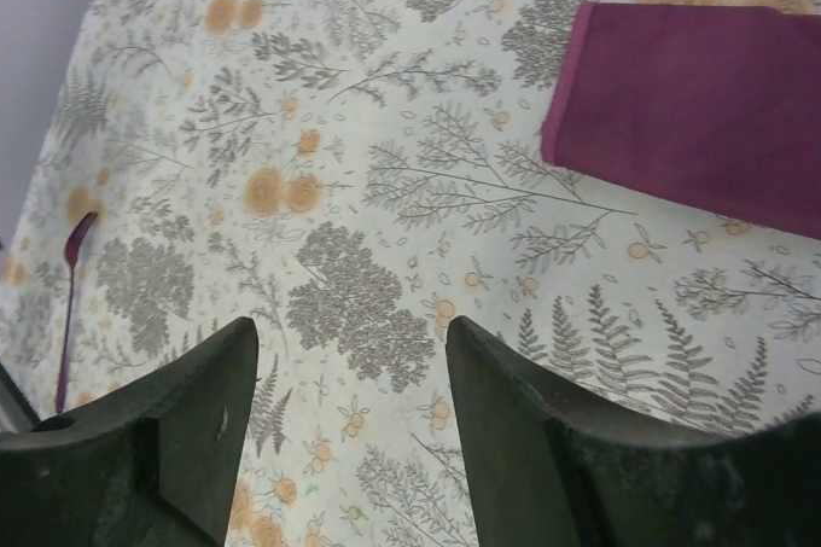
how far forward along the gripper's pointing direction is the cloth at (705, 111) relative to the finger tips
Use m. Just the number. -> 0.122
Would a move to the left bring the gripper in line with the cloth at (705, 111)? Return a boolean. -> false
